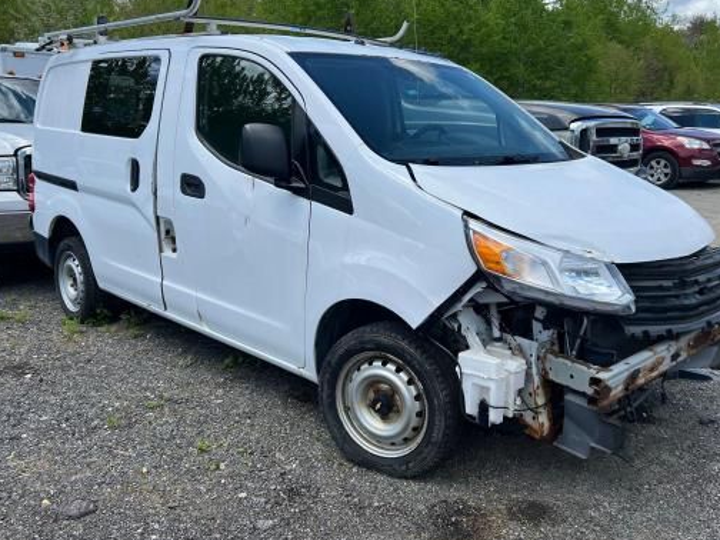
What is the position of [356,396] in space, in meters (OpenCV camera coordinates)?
(-0.02, 0.58, 3.54)

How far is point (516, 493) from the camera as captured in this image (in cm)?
339

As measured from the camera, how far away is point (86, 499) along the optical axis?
3356 millimetres

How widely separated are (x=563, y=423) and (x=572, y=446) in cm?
9

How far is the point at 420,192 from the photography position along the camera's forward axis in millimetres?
3146

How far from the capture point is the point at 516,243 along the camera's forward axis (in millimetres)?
2933

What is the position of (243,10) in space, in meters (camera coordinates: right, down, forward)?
(-3.58, -7.97, 23.17)

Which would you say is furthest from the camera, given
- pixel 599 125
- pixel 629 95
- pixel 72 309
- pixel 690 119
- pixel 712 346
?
pixel 629 95

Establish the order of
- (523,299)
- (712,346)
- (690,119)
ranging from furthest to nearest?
(690,119)
(712,346)
(523,299)

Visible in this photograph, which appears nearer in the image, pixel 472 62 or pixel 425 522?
pixel 425 522

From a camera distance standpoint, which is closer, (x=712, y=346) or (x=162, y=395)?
(x=712, y=346)

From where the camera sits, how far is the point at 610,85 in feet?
101

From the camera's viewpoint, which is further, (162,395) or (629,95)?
(629,95)

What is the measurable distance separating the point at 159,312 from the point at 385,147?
2.05 meters

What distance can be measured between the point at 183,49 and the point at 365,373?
222 centimetres

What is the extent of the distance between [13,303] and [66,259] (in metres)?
1.00

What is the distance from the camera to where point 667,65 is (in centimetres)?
3538

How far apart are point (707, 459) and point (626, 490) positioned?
0.58 meters

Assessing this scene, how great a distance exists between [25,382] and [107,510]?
5.64 feet

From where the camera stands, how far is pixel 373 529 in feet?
10.3

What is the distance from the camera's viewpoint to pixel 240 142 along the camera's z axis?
3.85 meters

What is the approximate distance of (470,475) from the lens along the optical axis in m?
3.54

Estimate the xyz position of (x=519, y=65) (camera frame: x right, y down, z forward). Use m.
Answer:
(4.47, -5.76, 21.02)
